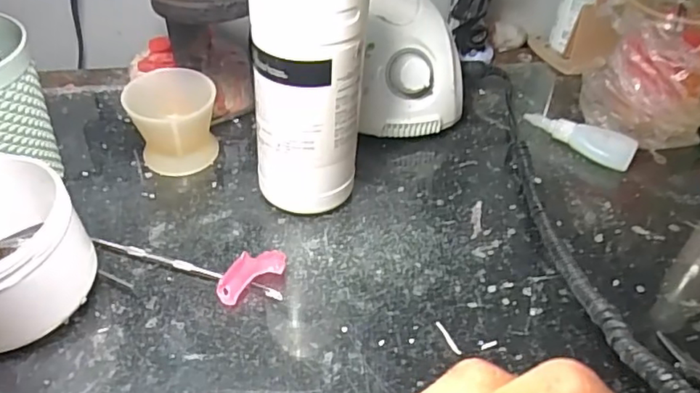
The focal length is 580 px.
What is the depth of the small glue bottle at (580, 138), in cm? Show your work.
Opposite edges: (523, 117), (635, 153)
Actual span ≈ 9.7 cm
Apparent span = sqrt((635 - 523)^2 + (153 - 117)^2) = 118 px
Distance from the camera = focal length * actual span / apparent span = 580 * 9.7 / 118 = 47.7 cm
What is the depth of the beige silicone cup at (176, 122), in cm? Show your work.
Opposite edges: (169, 67), (169, 176)
Actual span ≈ 7.9 cm
Apparent span = 176 - 67 = 109 px
Distance from the camera = focal length * actual span / apparent span = 580 * 7.9 / 109 = 42.0 cm
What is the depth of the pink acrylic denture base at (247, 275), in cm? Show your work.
Opposite edges: (217, 296), (283, 252)
Actual span ≈ 4.8 cm
Apparent span = sqrt((283 - 217)^2 + (296 - 252)^2) = 79 px
Distance from the camera = focal length * actual span / apparent span = 580 * 4.8 / 79 = 35.2 cm
